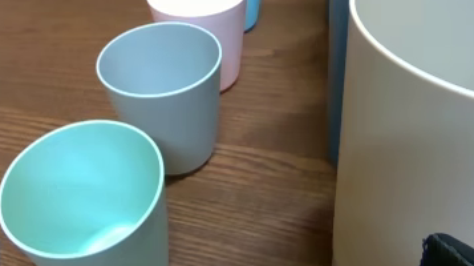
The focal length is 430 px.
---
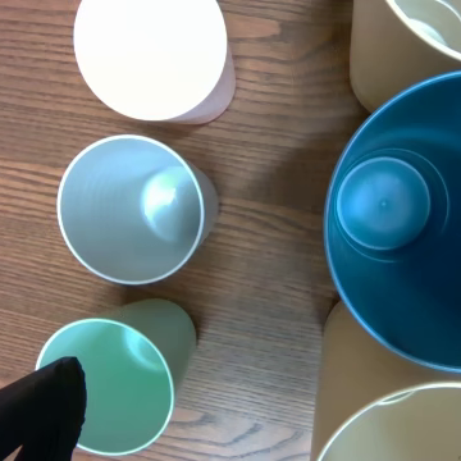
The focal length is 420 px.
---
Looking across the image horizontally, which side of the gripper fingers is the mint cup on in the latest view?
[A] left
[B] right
A

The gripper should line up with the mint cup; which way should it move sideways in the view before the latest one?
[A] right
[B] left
B

